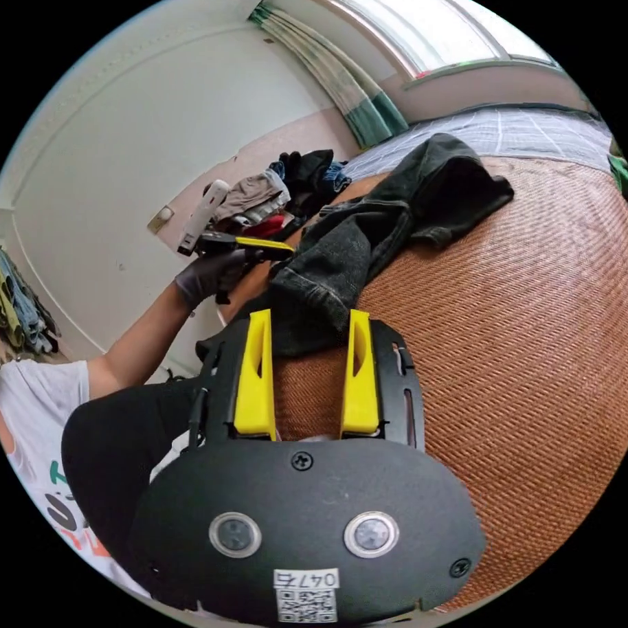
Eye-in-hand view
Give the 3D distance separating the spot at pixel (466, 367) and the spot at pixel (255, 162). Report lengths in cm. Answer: 178 cm
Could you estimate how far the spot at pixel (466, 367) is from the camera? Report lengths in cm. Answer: 10 cm
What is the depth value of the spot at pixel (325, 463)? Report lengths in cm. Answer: 4 cm
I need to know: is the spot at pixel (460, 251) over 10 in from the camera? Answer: no
